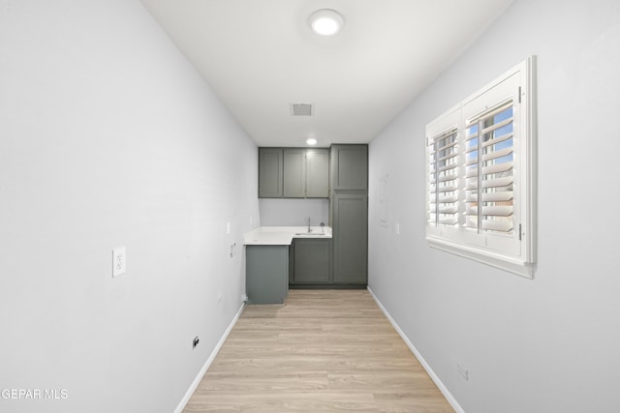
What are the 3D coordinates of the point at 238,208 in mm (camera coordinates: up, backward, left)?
(-25, -3699, 912)

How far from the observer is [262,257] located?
3.99 m

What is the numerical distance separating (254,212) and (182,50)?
10.1 feet

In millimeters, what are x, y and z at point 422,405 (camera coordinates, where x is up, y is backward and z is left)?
(-1401, -2027, -792)

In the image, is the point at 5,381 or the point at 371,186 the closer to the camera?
the point at 5,381

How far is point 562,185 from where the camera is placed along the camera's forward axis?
1.18m

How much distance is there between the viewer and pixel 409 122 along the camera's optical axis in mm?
2926

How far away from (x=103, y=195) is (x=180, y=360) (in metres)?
1.33

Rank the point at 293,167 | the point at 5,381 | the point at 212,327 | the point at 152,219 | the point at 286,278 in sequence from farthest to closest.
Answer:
the point at 293,167 > the point at 286,278 > the point at 212,327 > the point at 152,219 > the point at 5,381

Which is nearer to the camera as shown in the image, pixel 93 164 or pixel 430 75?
pixel 93 164

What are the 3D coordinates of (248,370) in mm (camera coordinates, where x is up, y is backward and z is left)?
(-1396, -2449, 522)

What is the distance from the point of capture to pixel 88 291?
1.12 meters

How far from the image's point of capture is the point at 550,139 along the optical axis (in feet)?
4.03

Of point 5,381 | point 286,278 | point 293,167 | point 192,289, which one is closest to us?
point 5,381

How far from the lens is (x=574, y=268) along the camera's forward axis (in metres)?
1.12

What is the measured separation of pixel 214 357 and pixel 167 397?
0.89m

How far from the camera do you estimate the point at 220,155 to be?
2852 mm

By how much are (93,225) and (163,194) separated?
60 cm

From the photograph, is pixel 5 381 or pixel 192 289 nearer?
pixel 5 381

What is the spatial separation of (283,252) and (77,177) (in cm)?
307

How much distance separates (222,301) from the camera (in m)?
2.92

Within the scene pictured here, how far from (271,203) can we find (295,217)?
52 cm

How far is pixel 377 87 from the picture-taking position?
8.22ft
